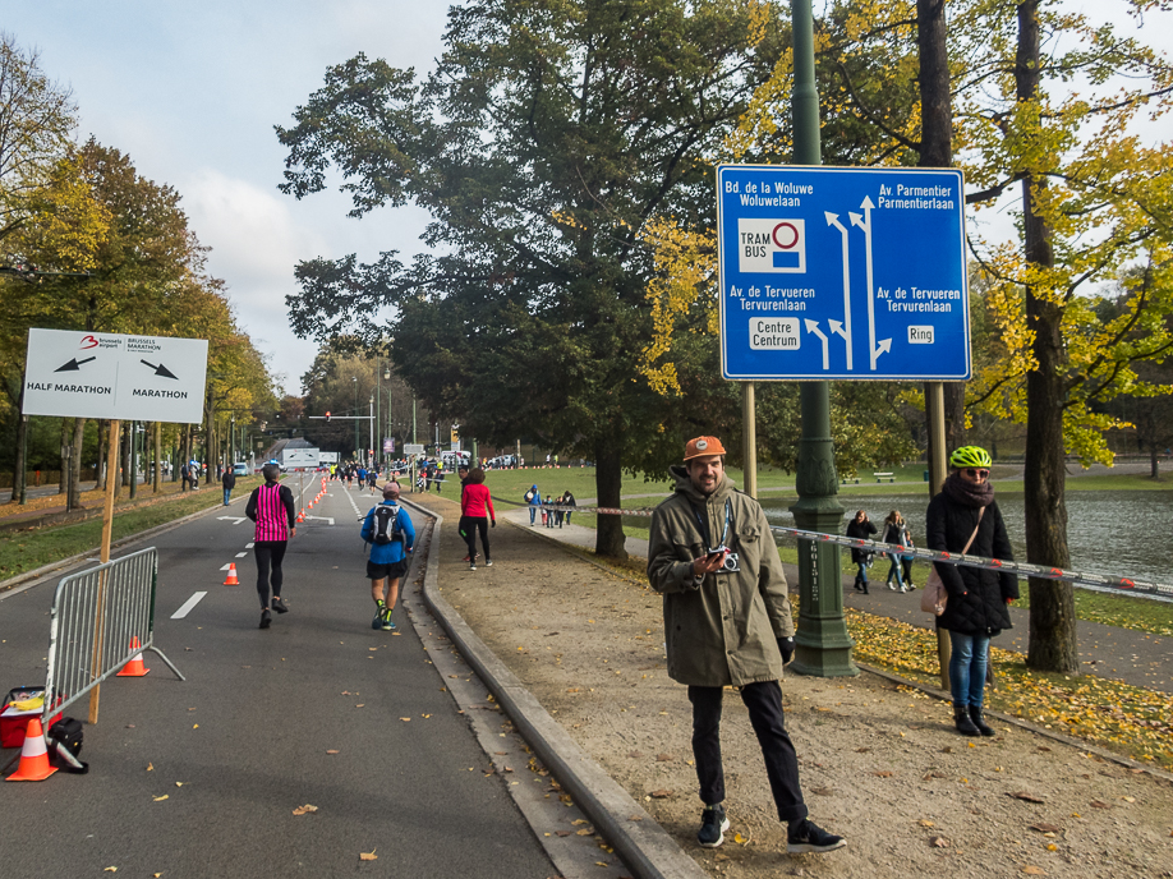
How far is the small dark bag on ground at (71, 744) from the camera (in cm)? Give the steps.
Endpoints: (67, 717), (76, 773)
Actual span ≈ 33.9 cm
Apparent span = √((76 − 67)² + (773 − 717)²) = 57 px
Focal length ≈ 900 px
Depth = focal length × actual span / apparent span = 900 × 33.9 / 57 = 535.3 cm
